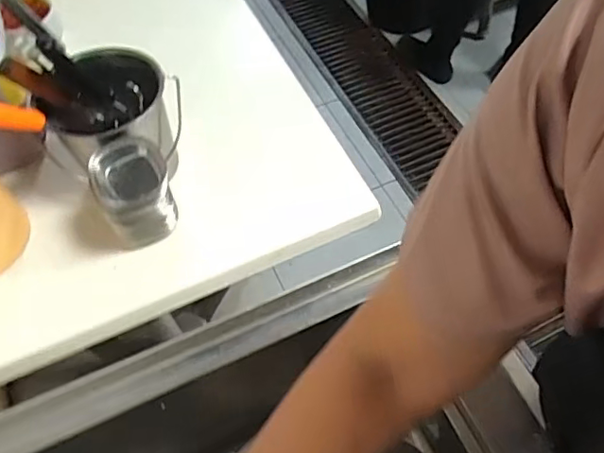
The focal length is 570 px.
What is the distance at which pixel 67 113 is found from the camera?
73.1 centimetres

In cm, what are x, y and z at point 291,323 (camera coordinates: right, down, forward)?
(-1.1, 10.9, 64.2)

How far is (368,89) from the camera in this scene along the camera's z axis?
2.11 meters

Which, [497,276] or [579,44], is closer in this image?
[579,44]

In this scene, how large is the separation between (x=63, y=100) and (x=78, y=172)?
9.0 centimetres

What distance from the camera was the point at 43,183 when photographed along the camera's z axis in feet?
2.82

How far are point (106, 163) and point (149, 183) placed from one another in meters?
0.06

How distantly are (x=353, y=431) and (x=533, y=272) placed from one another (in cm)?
16.7

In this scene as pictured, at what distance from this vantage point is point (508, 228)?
9.70 inches

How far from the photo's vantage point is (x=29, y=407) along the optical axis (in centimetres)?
60.8

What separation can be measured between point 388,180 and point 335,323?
46.12 inches

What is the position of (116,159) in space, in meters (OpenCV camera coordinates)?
(-0.221, -0.081, 0.706)

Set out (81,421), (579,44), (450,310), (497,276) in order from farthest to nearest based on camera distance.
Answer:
(81,421) → (450,310) → (497,276) → (579,44)

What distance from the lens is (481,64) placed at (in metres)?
2.13

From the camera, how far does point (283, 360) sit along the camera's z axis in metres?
0.68

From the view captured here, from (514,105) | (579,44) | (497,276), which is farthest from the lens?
(497,276)

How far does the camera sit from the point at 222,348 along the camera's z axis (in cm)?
63.8

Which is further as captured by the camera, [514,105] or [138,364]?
[138,364]

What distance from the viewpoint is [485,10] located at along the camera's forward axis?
2039 millimetres

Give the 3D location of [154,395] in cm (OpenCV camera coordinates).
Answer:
(-15.2, 17.6, 61.4)

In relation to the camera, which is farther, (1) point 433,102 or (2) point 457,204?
(1) point 433,102

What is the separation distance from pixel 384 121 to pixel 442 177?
169.6 centimetres

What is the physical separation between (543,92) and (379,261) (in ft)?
1.52
